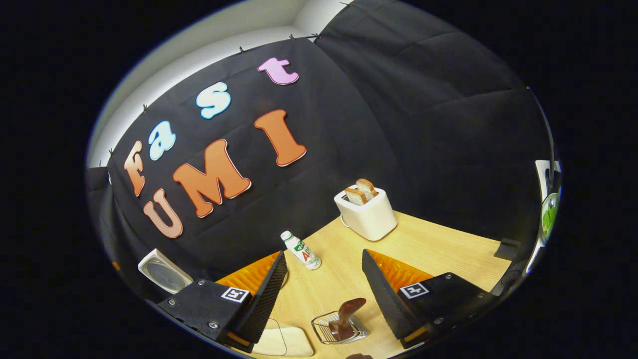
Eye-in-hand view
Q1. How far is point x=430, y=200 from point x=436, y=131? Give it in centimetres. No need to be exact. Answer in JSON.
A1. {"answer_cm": 49}

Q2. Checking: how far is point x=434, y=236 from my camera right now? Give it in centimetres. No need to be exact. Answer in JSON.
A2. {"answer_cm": 34}

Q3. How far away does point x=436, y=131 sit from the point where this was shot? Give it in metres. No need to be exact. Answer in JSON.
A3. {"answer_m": 0.60}

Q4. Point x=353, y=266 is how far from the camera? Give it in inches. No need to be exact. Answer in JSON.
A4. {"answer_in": 16}

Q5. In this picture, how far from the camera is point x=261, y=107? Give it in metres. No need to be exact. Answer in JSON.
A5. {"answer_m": 0.70}

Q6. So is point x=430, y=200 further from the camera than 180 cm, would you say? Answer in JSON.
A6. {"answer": false}

